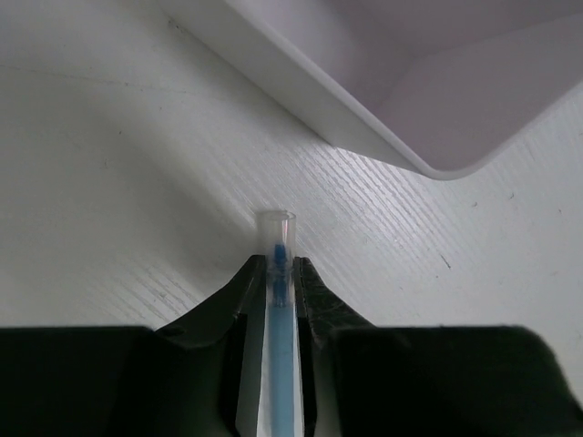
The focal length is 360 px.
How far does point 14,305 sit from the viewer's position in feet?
0.448

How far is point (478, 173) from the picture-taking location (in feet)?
0.530

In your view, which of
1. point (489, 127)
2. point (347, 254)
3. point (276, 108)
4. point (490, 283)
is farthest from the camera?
point (490, 283)

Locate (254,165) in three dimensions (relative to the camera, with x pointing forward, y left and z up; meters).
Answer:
(0.140, 0.015, 0.023)

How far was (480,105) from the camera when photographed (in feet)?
0.275

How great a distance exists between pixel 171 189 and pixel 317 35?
0.079 metres

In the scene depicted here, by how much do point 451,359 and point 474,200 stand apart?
0.152 metres

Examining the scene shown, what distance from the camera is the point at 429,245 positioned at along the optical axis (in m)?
0.167

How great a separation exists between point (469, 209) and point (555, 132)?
0.175ft

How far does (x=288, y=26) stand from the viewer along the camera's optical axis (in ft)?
0.419

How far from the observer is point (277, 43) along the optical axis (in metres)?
0.064

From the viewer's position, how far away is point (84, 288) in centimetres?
14.0

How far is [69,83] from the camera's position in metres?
0.120

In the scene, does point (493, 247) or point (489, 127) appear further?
point (493, 247)

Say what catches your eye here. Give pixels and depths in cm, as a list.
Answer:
- blue pen (279, 350): 16.3 cm

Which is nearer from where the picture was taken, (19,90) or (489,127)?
(489,127)

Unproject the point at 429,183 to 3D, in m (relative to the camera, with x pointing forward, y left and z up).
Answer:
(0.158, -0.060, 0.018)

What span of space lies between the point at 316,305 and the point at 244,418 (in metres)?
0.031
